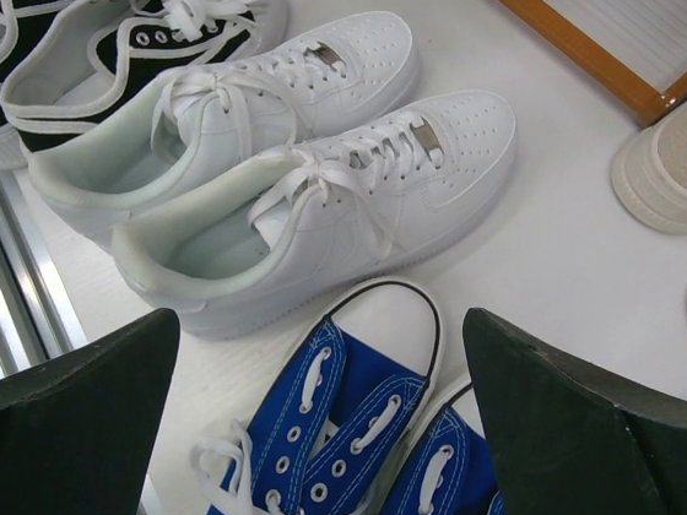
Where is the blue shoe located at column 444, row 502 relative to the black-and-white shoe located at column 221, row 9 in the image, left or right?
right

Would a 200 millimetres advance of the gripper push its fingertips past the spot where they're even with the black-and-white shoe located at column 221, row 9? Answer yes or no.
no

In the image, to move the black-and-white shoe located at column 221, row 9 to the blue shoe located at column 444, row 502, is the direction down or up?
down

